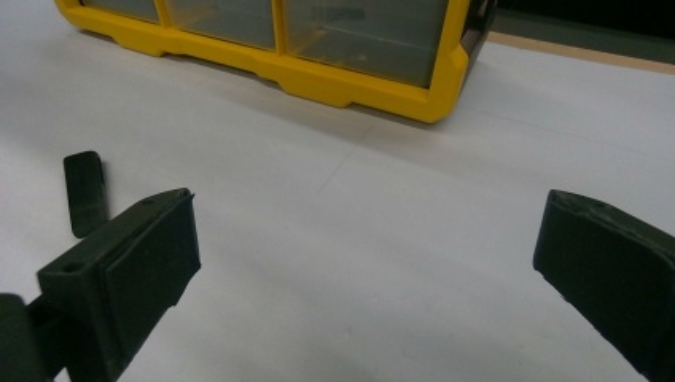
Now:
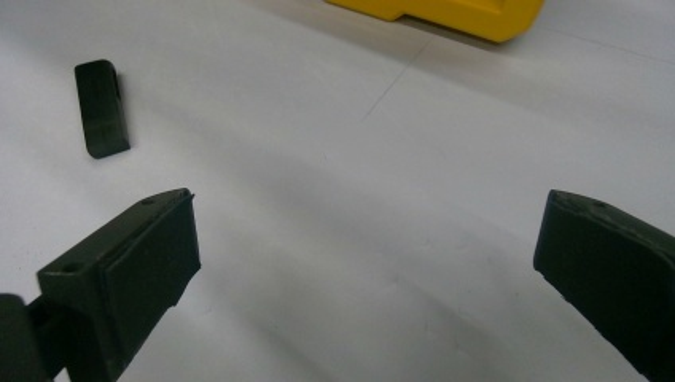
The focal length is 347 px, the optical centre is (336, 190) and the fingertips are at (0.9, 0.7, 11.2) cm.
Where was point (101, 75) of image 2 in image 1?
[88, 164]
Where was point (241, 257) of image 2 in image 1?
[212, 319]
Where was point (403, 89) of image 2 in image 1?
[353, 165]
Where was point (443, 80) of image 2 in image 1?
[386, 155]
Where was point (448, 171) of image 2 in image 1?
[394, 231]
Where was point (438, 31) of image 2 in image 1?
[382, 115]
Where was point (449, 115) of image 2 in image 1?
[393, 185]
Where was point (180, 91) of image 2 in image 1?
[159, 175]
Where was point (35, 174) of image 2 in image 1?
[20, 256]
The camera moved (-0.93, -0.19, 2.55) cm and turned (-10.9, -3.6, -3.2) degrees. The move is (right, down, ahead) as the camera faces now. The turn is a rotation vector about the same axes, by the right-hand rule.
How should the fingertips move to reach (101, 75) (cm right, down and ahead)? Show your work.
Same point in image 1: (88, 164)
Lens distortion: small
With the camera's turn undone = (88, 164) rotated by (10.9, 3.6, 3.2) degrees = (115, 85)
Disparity in x = 115 - 101 = 14 px
Pixels from centre = 115 - 336 = -221 px
Depth = (focal length * move right - pixels from centre * move ahead) / disparity = (347 * (-0.93) - (-221) * 2.55) / 14 = (-322.71 - (-563.55)) / 14 = 240.84 / 14 = 17.2 cm
Right of the camera ≈ -11.8 cm
Down from the camera ≈ -5.8 cm
Offset = (right, down, depth) - fingertips = (-11.8, -5.8, 17.2) - (0.9, 0.7, 11.2) = (-12.7, -6.5, 6.0) cm
Between the fingers? no
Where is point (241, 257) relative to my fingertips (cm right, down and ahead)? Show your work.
Same point in image 1: (212, 319)
Lens distortion: small, but there's too little parallax to triangulate reliably
Depth ≈ 12.7 cm
Right of the camera = (x - centre x) * depth / focal length = (241 - 336) * 12.7 / 347 = -3.5 cm
Down from the camera = (y - centre y) * depth / focal length = (257 - 190) * 12.7 / 347 = 2.5 cm
Offset = (right, down, depth) - fingertips = (-3.5, 2.5, 12.7) - (0.9, 0.7, 11.2) = (-4.4, 1.8, 1.5) cm
Between the fingers? no
